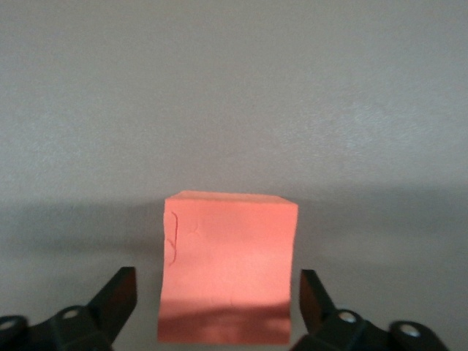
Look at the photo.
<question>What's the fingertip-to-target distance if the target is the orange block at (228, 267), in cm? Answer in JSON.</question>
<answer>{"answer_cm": 5}</answer>
